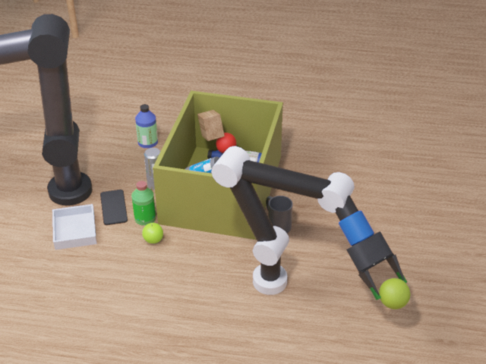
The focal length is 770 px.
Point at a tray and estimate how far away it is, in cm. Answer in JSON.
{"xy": [74, 227], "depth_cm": 230.4}
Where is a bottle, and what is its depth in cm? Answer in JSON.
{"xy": [143, 204], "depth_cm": 225.8}
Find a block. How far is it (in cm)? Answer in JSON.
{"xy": [210, 125], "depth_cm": 240.4}
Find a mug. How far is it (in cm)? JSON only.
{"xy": [280, 211], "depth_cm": 222.3}
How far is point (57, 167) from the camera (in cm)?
231.6
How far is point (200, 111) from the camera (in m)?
2.500
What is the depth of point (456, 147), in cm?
260.5
